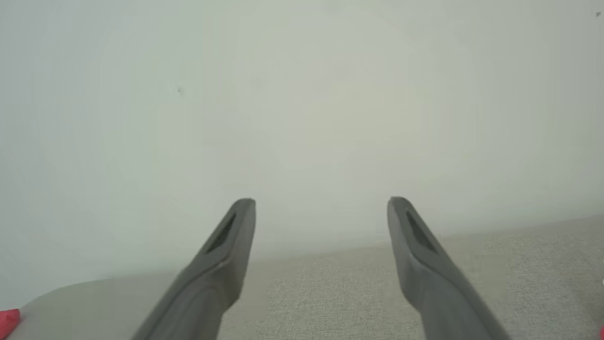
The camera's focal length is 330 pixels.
how far away is the spot at (326, 197) from the camera in this shot
Roughly is fine. Reply in plain English. Estimated at 0.52 m.
From the camera's point of view, which is nearer: the spot at (546, 262) or the spot at (475, 214)? Reply in plain English. The spot at (546, 262), I think.
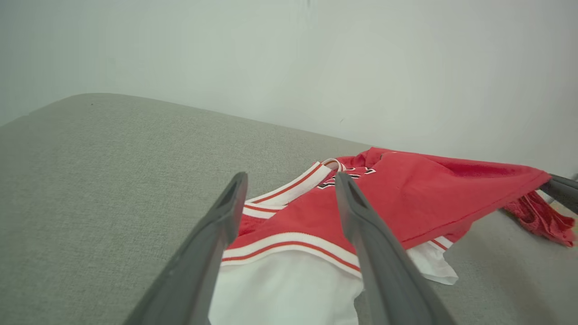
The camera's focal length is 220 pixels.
how far away is the spot at (260, 261) from the camera in this shot
Roughly is fine. Reply in plain English. Estimated at 0.18 m.
From the camera's point of view, which is nearer: the spot at (162, 249) or the spot at (114, 176)? Reply in plain English. The spot at (162, 249), I think.
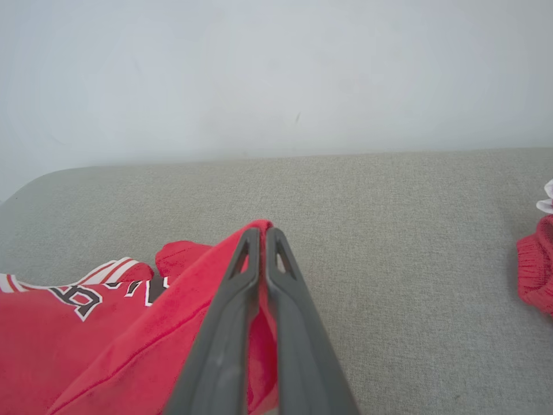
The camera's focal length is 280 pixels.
how far away is the spot at (74, 67) from the camera in this shot
Roughly is fine. Reply in plain English. Estimated at 0.49 m.
From the camera's point of view, which is nearer: the spot at (450, 59) or the spot at (470, 344)? Reply in plain English. The spot at (470, 344), I think.
